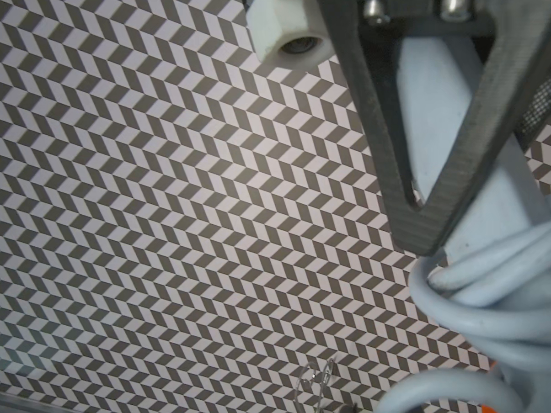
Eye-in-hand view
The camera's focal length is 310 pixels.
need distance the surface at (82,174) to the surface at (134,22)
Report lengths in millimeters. 219
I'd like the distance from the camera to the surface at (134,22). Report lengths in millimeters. 485
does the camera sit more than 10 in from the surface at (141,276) yes
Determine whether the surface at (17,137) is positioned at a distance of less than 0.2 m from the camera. no
